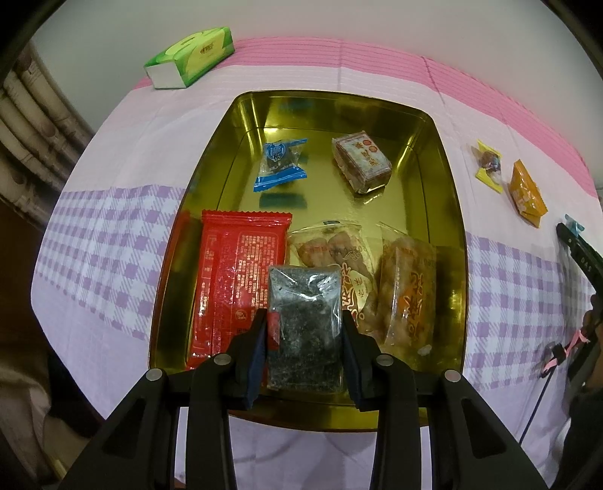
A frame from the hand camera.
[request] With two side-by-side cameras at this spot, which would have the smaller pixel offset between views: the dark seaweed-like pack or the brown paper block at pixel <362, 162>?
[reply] the brown paper block
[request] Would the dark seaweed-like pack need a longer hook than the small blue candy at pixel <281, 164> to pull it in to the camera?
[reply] no
